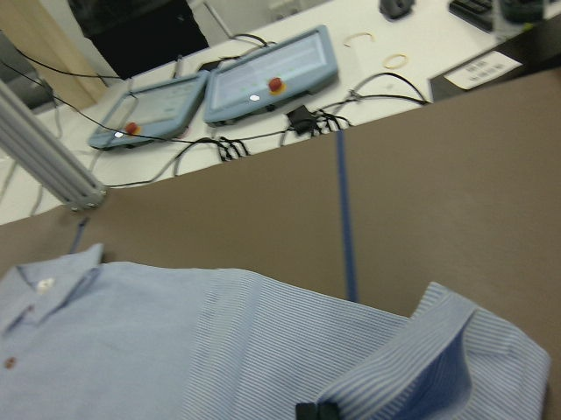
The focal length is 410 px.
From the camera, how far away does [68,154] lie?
572mm

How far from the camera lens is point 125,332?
1.421 feet

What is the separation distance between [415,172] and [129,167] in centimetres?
66.9

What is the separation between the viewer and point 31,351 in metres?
0.468

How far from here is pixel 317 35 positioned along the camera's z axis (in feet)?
2.925

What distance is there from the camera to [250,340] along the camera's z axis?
0.371 m

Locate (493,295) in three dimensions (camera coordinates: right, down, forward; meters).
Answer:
(0.165, 0.068, 0.316)

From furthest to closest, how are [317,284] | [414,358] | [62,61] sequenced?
[62,61] > [317,284] > [414,358]

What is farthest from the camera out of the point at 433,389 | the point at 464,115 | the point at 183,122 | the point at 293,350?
the point at 183,122

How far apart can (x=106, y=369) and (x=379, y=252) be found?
296 millimetres

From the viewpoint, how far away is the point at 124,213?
58.5cm

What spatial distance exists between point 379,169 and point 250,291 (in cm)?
19.5

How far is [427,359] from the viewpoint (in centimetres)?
20.2

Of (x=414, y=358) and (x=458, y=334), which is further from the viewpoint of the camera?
(x=458, y=334)

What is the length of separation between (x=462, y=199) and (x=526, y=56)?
29.0cm

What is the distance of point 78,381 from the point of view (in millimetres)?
411

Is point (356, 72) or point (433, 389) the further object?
point (356, 72)

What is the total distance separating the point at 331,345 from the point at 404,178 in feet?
0.632

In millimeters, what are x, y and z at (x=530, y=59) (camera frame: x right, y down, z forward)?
(326, -195, 527)

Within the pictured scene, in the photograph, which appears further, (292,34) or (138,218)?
(292,34)

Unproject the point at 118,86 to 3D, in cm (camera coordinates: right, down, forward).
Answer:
(-49.8, -37.6, 123.9)

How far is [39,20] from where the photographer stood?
1096mm

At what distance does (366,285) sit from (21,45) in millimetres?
1203
